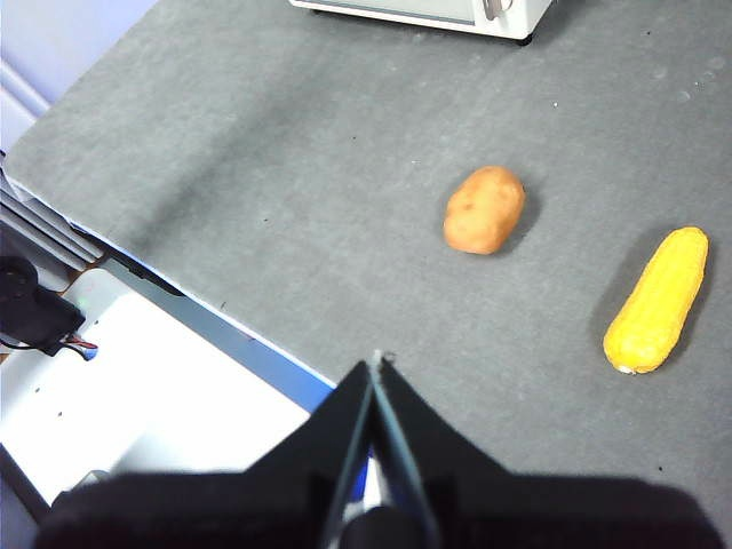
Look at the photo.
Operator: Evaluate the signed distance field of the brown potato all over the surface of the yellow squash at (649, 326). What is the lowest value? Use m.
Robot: 0.11 m
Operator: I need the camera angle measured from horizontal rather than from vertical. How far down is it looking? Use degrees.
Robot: 56 degrees
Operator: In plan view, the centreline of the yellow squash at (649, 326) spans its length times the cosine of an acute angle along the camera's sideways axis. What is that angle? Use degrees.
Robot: 51 degrees
